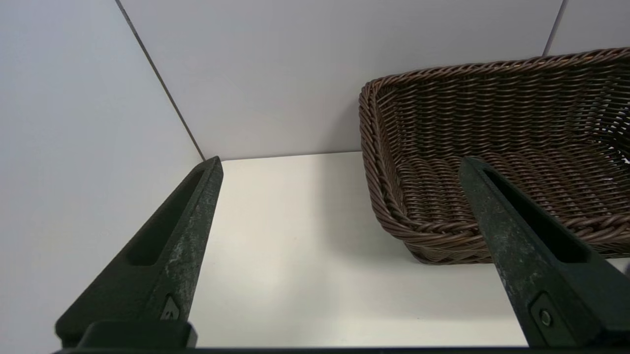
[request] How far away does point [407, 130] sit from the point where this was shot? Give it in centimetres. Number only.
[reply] 35.4
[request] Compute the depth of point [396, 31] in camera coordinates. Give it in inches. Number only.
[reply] 11.8
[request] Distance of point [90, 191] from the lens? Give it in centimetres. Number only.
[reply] 26.1
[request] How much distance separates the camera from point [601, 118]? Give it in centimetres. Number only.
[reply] 32.8
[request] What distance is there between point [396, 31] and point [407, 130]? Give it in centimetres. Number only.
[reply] 10.5
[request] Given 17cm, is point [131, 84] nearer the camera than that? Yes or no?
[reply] no
